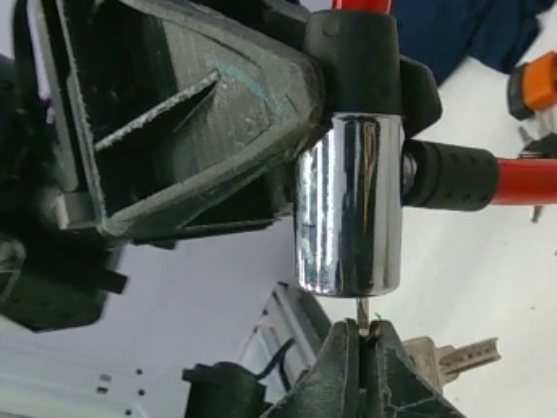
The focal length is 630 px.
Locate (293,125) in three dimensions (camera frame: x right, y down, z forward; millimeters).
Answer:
(3, -16, 128)

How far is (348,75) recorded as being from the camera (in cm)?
12.9

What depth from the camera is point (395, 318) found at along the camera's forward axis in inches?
22.38

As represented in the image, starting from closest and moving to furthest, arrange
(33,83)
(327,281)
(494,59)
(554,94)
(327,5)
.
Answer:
(327,281) → (33,83) → (554,94) → (494,59) → (327,5)

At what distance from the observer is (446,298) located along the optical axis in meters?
0.507

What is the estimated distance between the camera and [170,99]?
0.163 metres

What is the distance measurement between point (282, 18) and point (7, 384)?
0.410 meters

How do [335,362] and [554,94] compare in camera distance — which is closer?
[335,362]

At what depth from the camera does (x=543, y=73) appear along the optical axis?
0.470 metres

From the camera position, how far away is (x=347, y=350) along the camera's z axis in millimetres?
117

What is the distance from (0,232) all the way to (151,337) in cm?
60.8

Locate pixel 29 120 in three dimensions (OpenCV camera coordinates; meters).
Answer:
(-0.093, -0.033, 0.260)

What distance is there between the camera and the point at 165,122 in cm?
16.9

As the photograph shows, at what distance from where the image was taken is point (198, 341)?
35.07 inches

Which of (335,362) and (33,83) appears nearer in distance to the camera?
(335,362)

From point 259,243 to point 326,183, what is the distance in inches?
29.05

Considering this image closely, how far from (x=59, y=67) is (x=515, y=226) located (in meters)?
0.361
